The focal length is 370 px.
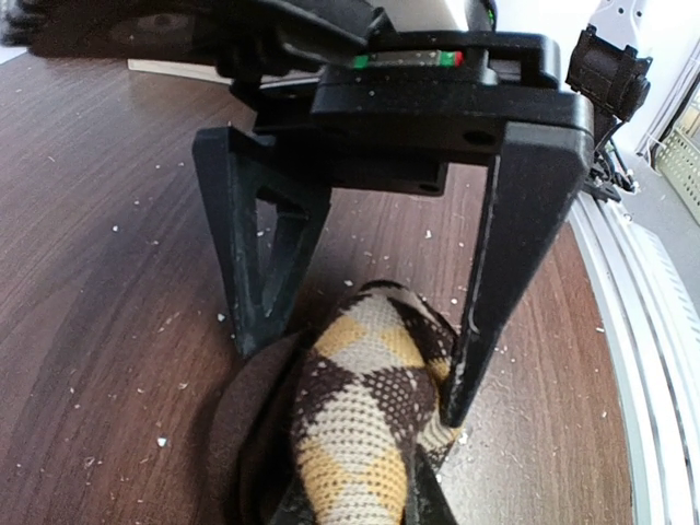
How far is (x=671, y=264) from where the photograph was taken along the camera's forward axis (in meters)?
0.266

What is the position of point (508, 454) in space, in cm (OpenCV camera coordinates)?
(5.8, 7.2, 12.5)

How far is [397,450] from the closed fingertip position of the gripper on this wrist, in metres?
0.033

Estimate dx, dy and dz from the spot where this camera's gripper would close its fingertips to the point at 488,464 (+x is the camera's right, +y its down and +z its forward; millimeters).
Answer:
(48, 21, 28)

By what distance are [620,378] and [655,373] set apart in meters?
0.039

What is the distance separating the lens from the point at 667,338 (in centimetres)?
19.4

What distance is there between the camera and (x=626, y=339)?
185 millimetres

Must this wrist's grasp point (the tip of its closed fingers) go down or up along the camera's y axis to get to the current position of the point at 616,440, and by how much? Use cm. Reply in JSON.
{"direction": "down", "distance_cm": 2.9}

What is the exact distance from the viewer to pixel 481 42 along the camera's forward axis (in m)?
0.072

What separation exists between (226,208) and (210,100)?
209 millimetres

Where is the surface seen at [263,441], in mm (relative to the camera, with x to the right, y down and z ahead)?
(-26, 45, 90)

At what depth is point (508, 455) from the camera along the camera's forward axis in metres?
0.125

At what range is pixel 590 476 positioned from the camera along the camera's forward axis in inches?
4.84

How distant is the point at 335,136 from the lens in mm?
98

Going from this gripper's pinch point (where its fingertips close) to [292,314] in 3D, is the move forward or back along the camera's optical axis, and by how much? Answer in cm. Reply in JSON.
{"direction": "forward", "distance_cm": 5.4}

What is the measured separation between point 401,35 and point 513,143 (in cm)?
4.2

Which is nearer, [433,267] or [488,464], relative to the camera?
[488,464]

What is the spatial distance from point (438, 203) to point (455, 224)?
2.0 centimetres

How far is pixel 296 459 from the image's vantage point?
0.066m

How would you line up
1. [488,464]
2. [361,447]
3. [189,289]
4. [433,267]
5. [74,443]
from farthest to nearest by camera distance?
[433,267], [189,289], [488,464], [74,443], [361,447]

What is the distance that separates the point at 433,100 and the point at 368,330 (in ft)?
0.193

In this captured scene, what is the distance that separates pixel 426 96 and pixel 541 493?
0.145 m

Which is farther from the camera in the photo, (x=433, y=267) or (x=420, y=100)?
(x=433, y=267)

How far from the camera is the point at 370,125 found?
0.286 feet

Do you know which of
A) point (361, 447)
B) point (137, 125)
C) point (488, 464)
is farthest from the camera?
point (137, 125)

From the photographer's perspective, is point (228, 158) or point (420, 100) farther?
point (228, 158)

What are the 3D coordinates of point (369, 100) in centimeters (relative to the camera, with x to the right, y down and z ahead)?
(0.2, -4.1, 8.1)
